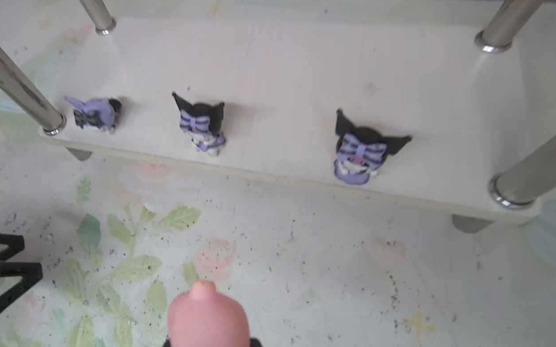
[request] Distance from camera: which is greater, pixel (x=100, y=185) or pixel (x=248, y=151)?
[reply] pixel (x=100, y=185)
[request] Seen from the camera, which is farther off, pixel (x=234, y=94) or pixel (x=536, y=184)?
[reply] pixel (x=234, y=94)
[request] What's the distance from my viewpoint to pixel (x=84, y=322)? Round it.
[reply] around 28 centimeters
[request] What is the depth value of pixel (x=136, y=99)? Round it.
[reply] around 33 centimeters
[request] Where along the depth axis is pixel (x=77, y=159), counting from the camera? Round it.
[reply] around 37 centimeters
